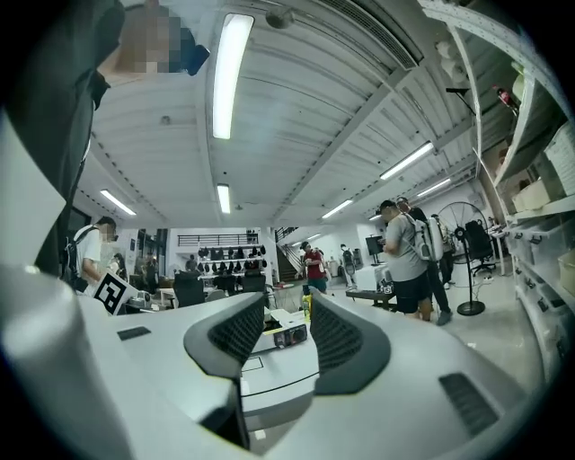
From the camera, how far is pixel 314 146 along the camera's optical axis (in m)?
2.10

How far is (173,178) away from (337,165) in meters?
3.34

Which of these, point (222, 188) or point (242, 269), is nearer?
point (222, 188)

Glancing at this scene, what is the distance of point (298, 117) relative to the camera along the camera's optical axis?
5.076 ft

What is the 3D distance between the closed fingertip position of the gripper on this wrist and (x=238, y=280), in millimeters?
3881

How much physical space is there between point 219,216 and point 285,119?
10.449 ft

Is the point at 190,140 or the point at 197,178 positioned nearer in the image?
the point at 190,140

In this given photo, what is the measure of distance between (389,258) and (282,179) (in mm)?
2495

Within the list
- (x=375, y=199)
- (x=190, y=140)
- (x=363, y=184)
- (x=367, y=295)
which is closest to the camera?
(x=367, y=295)

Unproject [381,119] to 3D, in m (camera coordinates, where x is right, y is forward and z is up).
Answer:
(1.468, 1.506, 1.660)

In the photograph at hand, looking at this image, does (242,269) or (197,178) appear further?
(242,269)

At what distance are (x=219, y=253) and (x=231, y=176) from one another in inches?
87.62

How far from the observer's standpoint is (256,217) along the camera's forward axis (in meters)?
4.71

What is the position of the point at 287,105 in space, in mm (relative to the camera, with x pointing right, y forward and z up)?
(14, 1369, 1519)

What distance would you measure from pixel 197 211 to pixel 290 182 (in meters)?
2.82

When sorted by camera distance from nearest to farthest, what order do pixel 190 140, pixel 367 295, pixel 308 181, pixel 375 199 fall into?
pixel 367 295
pixel 190 140
pixel 308 181
pixel 375 199

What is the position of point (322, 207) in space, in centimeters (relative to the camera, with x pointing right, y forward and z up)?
(123.1, 447.9, 60.8)

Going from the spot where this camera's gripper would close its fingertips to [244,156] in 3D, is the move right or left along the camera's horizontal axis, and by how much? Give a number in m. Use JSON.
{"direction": "left", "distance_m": 0.718}

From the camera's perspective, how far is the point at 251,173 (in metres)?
2.59

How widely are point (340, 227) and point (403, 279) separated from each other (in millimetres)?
4313

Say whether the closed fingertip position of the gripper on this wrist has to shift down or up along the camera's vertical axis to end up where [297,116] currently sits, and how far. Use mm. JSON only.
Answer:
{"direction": "up", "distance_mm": 1542}

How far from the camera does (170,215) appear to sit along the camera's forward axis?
339.2 cm

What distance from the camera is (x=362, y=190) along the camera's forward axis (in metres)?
3.70

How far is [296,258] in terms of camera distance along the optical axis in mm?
5150

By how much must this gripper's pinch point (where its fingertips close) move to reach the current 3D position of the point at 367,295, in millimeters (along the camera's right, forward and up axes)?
(922, 1203, -740)

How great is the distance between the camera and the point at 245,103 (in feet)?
4.14

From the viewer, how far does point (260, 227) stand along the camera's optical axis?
4.70 m
